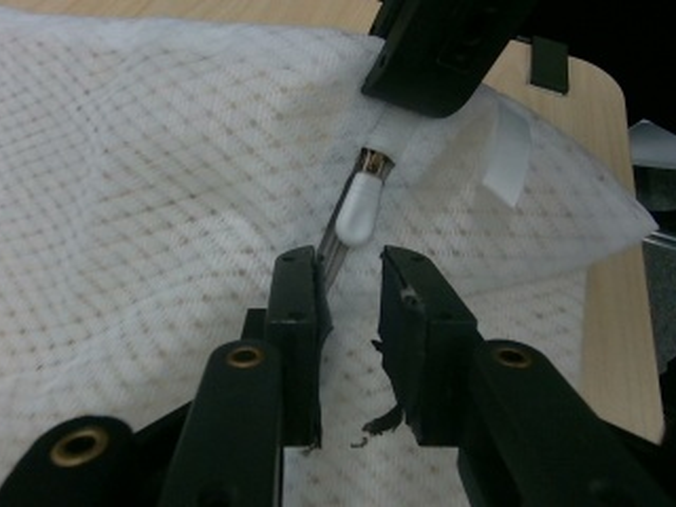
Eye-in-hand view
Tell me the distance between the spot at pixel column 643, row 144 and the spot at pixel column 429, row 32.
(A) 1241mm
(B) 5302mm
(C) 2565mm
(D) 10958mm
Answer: (A)
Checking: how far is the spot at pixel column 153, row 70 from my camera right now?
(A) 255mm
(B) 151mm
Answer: (B)
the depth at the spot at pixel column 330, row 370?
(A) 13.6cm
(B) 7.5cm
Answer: (A)
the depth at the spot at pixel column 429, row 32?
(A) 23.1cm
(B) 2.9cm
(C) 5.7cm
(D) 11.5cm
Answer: (D)
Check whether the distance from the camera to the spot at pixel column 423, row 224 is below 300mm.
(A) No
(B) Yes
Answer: (B)
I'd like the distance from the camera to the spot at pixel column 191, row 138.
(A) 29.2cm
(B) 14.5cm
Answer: (B)
